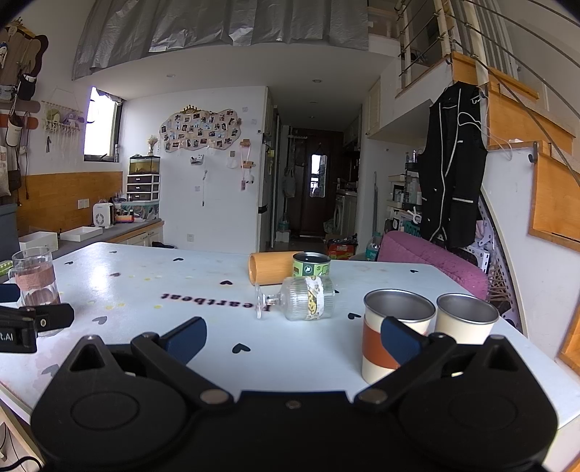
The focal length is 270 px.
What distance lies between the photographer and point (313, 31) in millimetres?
1403

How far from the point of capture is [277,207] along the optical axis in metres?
4.336

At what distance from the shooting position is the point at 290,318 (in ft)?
1.472

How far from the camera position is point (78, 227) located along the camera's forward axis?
2.015 m

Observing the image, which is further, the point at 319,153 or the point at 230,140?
the point at 319,153

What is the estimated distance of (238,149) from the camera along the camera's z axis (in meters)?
2.614

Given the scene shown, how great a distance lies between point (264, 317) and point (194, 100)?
9.458 ft

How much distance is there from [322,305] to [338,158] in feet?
15.165

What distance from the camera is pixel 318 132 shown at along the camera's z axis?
449.5cm

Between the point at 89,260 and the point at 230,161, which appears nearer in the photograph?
the point at 89,260

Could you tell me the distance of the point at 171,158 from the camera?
2.628m

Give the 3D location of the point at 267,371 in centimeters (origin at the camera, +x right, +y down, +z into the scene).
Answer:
(-3.6, 15.2, 32.0)

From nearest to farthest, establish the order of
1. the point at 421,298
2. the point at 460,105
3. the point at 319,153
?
the point at 421,298
the point at 460,105
the point at 319,153

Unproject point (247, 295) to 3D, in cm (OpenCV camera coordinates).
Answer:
(-9.9, 8.9, 54.3)

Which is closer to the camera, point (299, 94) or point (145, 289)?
point (145, 289)

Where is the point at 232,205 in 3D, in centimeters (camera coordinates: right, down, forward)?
(-66.7, -49.0, 275.6)

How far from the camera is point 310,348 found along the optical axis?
14.83 inches

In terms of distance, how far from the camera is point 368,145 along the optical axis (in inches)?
98.41

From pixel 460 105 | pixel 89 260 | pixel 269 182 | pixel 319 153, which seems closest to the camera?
pixel 89 260

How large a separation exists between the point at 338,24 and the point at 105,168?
2660 mm

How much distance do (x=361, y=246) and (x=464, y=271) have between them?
6.866 ft

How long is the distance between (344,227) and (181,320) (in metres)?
3.500

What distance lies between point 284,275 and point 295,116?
373.5 centimetres
